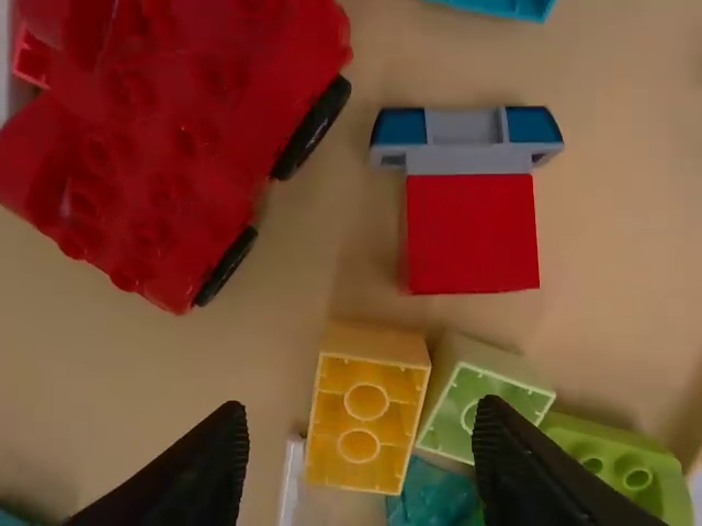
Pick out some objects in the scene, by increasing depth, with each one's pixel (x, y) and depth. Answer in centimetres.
1. red toy block: [80, 30]; 9.1 cm
2. red toy car: [153, 146]; 10.1 cm
3. red toy block: [32, 57]; 10.6 cm
4. red toy block: [467, 233]; 10.9 cm
5. gray and blue toy piece: [502, 139]; 11.2 cm
6. blue toy block: [525, 124]; 11.4 cm
7. blue toy block: [399, 126]; 11.5 cm
8. yellow toy block: [372, 380]; 12.8 cm
9. light green toy block: [465, 369]; 13.1 cm
10. green toy block: [634, 465]; 13.7 cm
11. teal toy block: [431, 494]; 15.6 cm
12. white plastic piece: [295, 446]; 16.0 cm

